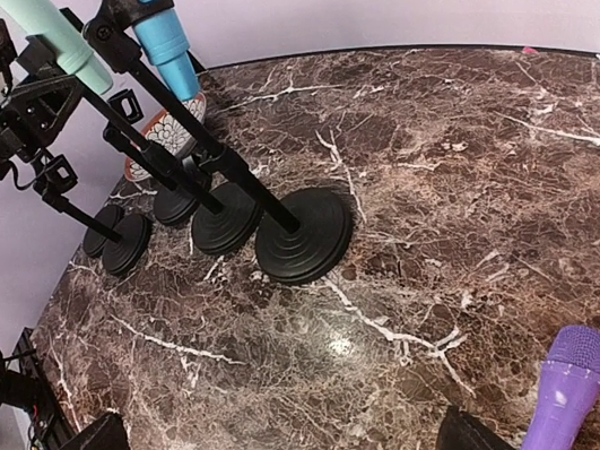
Say the depth of the surface at x=400, y=218. [inches] Number only.

14

Range to the surface at x=332, y=244 in inches? Number only.

15

How far is the surface at x=292, y=338 from where the picture was taken in inches? Number only.

14

From the viewpoint of this shot, is the surface at x=197, y=45 under 48 inches away? Reply YES or NO.

YES

Where along the depth axis is the surface at x=79, y=44, counting from the camera in inches? Number only.

10

Can you tell how far the surface at x=542, y=418 is from the camera in inches? Number only.

7

In this picture, how far from the camera is the surface at x=158, y=119 in inches? Number only.

29

